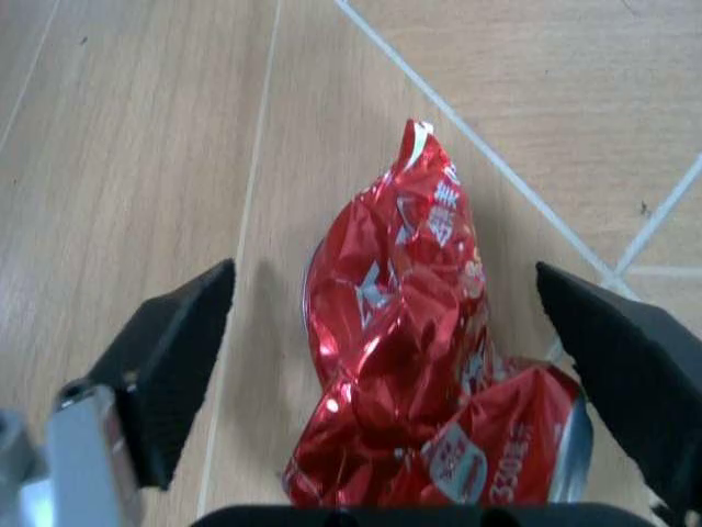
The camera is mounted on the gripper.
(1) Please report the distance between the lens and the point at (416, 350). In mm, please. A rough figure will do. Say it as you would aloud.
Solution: ninety-two millimetres
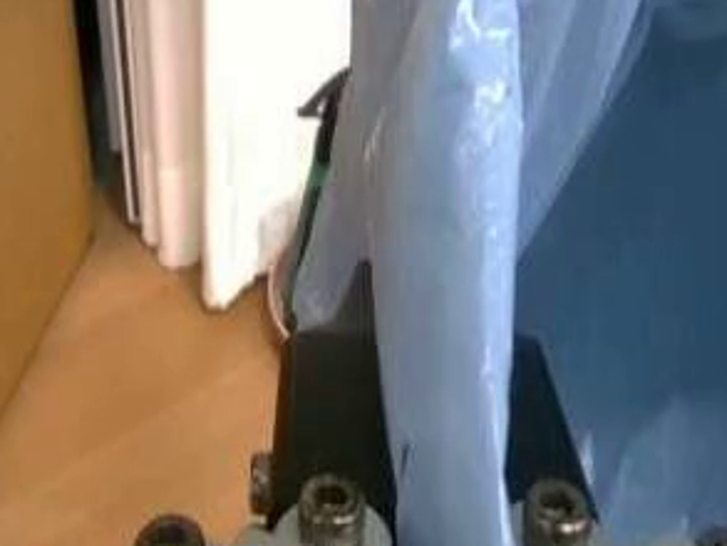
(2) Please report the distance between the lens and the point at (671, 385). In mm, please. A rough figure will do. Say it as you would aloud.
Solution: two hundred thirty-two millimetres
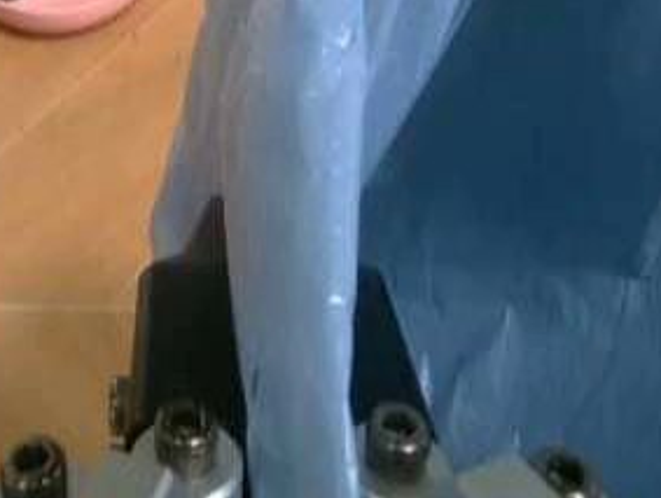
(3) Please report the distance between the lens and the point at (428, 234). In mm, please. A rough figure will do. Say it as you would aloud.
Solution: two hundred thirty-eight millimetres
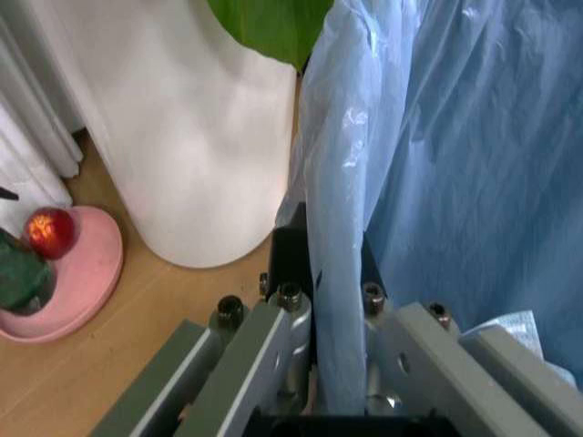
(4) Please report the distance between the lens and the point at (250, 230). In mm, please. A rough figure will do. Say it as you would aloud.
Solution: five hundred forty-nine millimetres
